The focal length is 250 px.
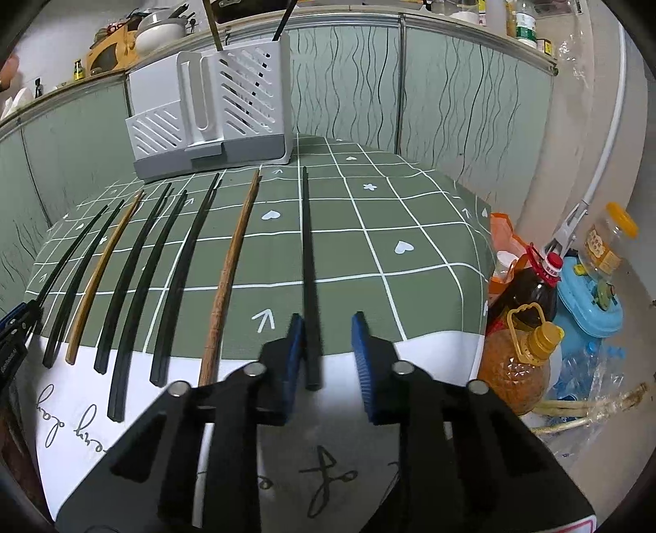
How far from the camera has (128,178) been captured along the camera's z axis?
0.332m

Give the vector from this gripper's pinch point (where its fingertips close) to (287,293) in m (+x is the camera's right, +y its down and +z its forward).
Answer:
(-0.024, -0.018, 0.018)

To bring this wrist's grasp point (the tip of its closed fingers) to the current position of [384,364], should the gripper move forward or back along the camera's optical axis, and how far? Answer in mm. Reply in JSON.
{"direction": "back", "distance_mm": 45}

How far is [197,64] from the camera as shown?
20.6 cm

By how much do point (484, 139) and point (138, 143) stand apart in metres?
0.735

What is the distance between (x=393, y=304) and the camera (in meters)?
0.139

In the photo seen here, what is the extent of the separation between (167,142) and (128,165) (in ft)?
2.229

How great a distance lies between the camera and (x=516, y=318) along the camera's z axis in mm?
322

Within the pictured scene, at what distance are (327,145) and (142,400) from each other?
39.7 cm

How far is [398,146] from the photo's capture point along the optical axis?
57.0 centimetres

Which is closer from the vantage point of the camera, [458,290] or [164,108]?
[458,290]

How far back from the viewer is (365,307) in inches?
5.44

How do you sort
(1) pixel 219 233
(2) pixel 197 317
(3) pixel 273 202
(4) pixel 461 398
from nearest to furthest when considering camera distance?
(4) pixel 461 398
(2) pixel 197 317
(1) pixel 219 233
(3) pixel 273 202

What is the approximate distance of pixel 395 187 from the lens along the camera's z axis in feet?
0.828

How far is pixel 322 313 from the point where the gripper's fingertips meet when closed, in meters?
0.011

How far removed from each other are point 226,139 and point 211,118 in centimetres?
3.7

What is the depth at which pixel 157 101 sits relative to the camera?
236 mm

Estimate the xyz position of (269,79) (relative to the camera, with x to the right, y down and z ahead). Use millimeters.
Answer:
(-65, -212, 229)

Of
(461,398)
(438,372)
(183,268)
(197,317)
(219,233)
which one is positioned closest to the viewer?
(461,398)

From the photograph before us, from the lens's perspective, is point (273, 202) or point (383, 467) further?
point (273, 202)

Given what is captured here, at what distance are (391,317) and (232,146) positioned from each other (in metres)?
0.279

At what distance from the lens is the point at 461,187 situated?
276 mm

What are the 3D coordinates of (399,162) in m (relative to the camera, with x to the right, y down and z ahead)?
(0.100, -0.136, 0.312)

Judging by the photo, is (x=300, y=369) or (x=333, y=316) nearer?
(x=300, y=369)

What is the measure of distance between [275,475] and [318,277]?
114mm

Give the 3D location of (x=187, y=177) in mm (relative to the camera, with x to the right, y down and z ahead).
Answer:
(-186, -114, 289)

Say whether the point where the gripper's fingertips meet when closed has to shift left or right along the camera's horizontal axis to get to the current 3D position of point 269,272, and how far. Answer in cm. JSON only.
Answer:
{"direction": "left", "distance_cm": 3.7}
